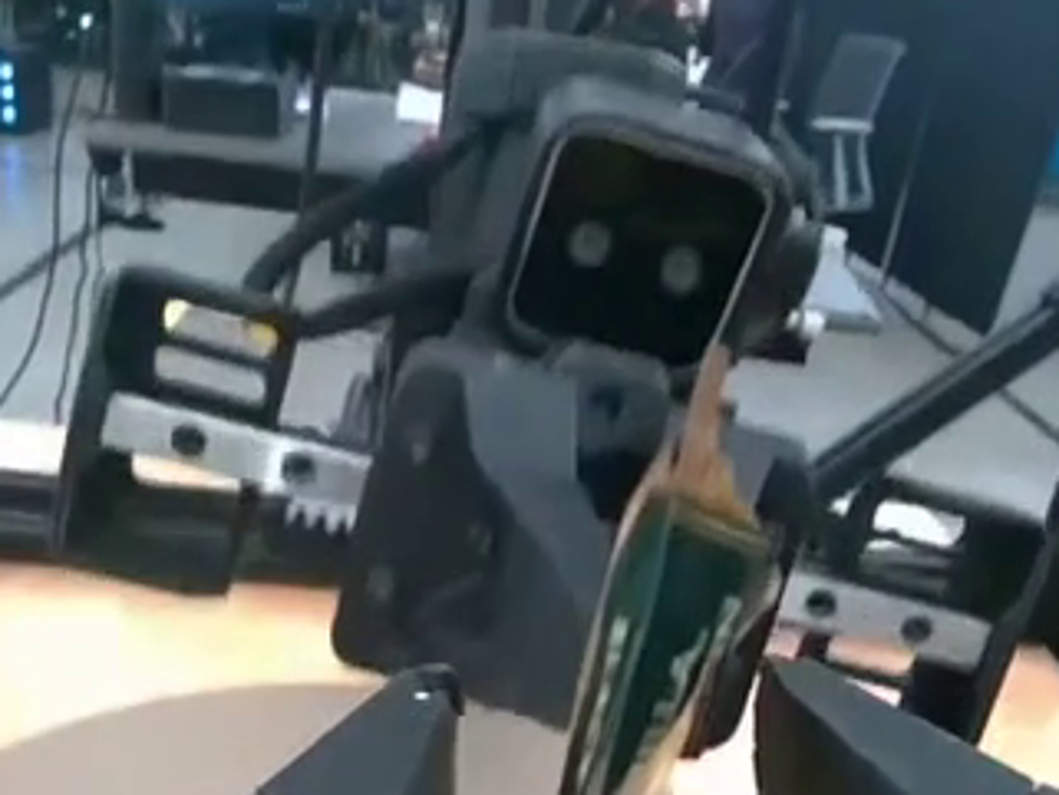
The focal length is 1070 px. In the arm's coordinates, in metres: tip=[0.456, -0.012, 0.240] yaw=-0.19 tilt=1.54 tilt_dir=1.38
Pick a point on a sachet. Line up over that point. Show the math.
Sachet: at (628, 691)
Where the gripper would land: below the picture
Offset right in the picture ~ 0.000 m
Offset up in the picture ~ -0.017 m (measured parallel to the ground, though from here the point appears above the landing spot)
Picture right, in the arm's axes = (cos(yaw), sin(yaw)) = (cos(-0.19), sin(-0.19)) = (0.982, -0.189)
Picture up, in the arm's axes = (-sin(yaw), cos(yaw)) = (0.189, 0.982)
Move = offset right * picture right + offset up * picture up = 0.000 * (0.982, -0.189) + (-0.017) * (0.189, 0.982) = (-0.003, -0.017) m
Goal = tip + move = (0.456, -0.012) + (-0.003, -0.017) = (0.453, -0.029) m
Length of the move = sqrt((-0.003)**2 + (-0.017)**2) = 0.017 m
Lined up before moving (within 0.02 m)? 0.017 < 0.02, so yes
